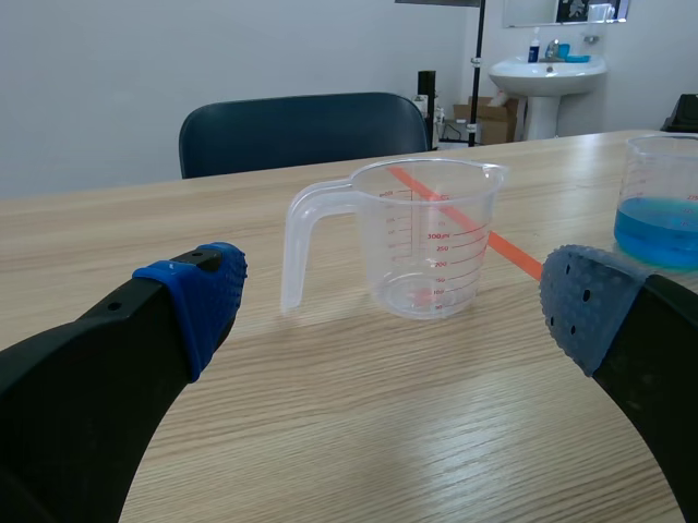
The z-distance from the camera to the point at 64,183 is 1169 mm.
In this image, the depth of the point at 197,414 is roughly 215 mm.
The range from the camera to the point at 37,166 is 1125 mm.
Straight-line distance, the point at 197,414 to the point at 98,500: 149 mm.
